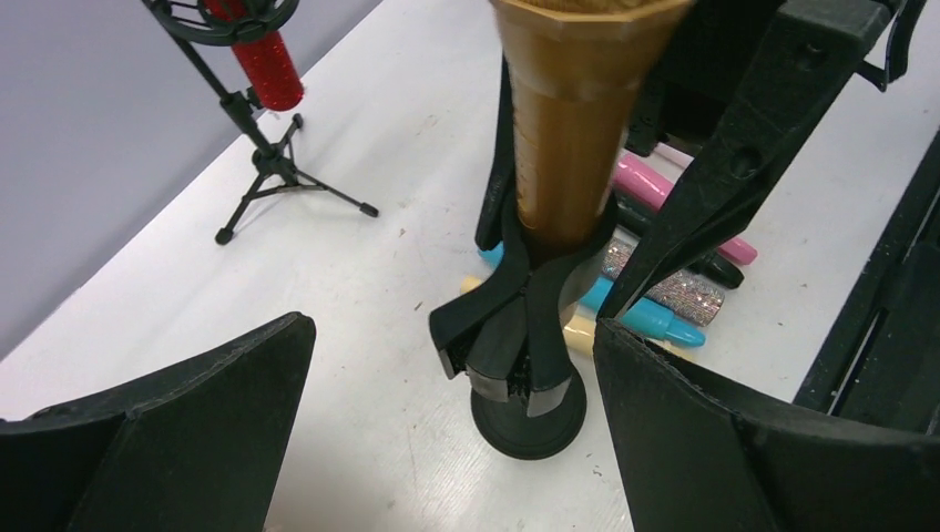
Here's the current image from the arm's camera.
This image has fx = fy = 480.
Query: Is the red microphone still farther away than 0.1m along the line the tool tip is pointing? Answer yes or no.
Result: yes
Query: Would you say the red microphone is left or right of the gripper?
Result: left
